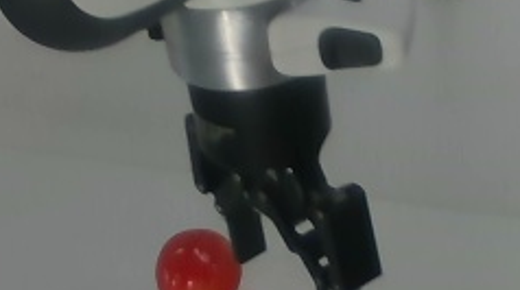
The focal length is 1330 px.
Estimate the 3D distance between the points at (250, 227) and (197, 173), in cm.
4.8
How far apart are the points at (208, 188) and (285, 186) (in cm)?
10.5
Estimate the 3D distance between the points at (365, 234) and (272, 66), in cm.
11.1
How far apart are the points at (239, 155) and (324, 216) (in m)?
0.056
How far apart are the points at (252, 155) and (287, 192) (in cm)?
3.4
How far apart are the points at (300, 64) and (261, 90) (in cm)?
3.3
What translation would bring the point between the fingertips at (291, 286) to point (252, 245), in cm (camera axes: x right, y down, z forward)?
-2.4, -2.5, 2.6
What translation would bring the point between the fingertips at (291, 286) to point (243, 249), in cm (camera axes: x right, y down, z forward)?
-2.9, -2.3, 2.4
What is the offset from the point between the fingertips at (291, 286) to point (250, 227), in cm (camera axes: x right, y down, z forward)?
-2.5, -3.6, 1.8
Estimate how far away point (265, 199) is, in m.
0.731
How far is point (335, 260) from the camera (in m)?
0.711
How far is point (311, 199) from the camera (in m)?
0.717
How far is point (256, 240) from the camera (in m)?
0.834
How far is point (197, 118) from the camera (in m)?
0.711
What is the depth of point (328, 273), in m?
0.726
